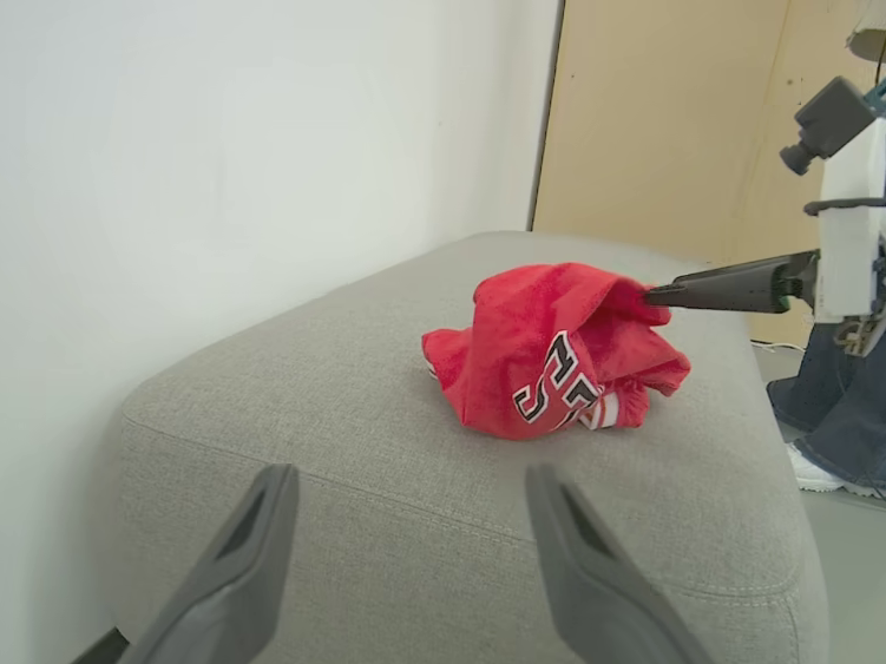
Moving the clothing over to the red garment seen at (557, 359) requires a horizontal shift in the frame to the left.
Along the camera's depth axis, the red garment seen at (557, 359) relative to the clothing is closer.
